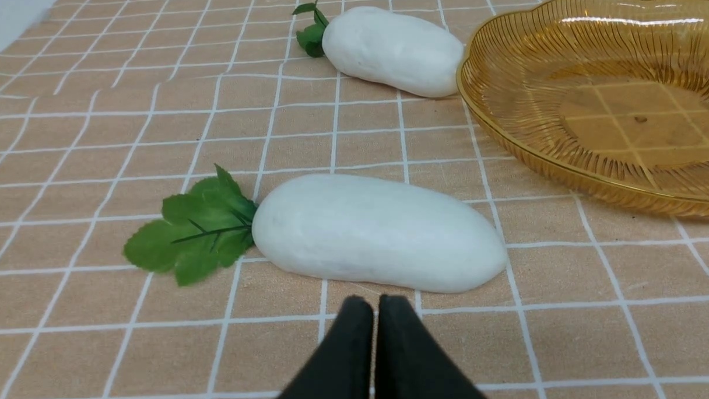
Less than 17 cm from the camera: is that where the surface at x=445, y=53 is? Format: JSON
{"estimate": false}
Between the surface at x=295, y=359 and the surface at x=37, y=78, which is further from where the shot was taken? Format: JSON
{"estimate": "surface at x=37, y=78"}
Determine the distance from the surface at x=275, y=180 to the surface at x=37, y=78. Measure in cm. Format: JSON
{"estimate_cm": 26.9}
Give me the range from the camera to the surface at x=231, y=342. Measure in cm. Format: JSON
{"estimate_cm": 24.6}
Work out how far the surface at x=275, y=180 is from the camera's viewpoint. Measure in cm. Format: JSON
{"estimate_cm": 33.7}
Please tell me the depth of the surface at x=110, y=328 as seen from the camera. Measure in cm. Format: JSON
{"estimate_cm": 25.6}
